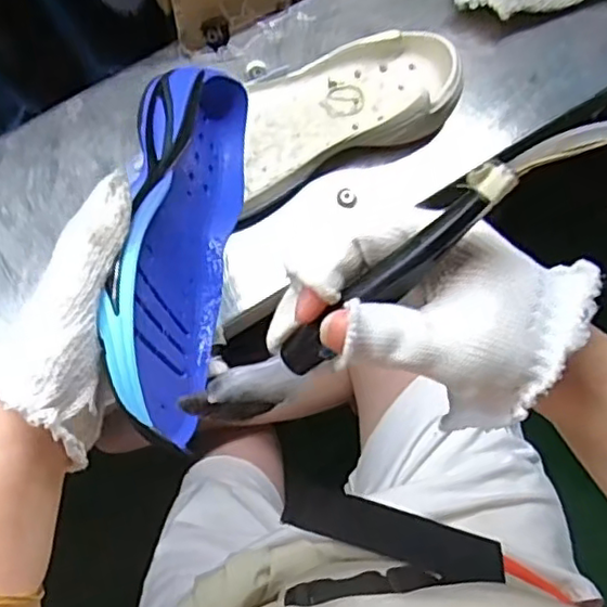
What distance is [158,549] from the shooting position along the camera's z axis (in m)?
0.587

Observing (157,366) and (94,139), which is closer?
(157,366)

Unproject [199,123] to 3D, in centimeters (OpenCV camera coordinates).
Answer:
(-6.4, -10.9, 43.1)

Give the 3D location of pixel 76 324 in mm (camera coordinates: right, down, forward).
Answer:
(-100, 10, 300)

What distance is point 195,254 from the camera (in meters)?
0.398

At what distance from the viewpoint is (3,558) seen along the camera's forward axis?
28.7 cm

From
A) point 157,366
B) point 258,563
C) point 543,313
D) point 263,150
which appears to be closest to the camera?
point 543,313

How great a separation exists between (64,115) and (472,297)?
17.69 inches

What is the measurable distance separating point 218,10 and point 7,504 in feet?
1.477

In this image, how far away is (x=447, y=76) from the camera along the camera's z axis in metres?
0.584

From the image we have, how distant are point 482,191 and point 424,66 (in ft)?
1.237

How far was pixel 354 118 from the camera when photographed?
58.6 centimetres

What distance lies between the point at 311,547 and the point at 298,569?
17 mm

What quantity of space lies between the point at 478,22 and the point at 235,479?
18.67 inches

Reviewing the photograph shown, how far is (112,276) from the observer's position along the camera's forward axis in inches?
12.48

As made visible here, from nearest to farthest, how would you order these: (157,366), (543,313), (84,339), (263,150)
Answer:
(543,313)
(84,339)
(157,366)
(263,150)

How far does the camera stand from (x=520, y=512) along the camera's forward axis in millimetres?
528

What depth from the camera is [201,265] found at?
40.2 centimetres

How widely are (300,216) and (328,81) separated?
11.1cm

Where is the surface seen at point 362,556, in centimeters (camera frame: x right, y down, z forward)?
(3.9, 16.9, 44.5)

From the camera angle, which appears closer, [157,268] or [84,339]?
[84,339]

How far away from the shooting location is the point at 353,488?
61.9 centimetres
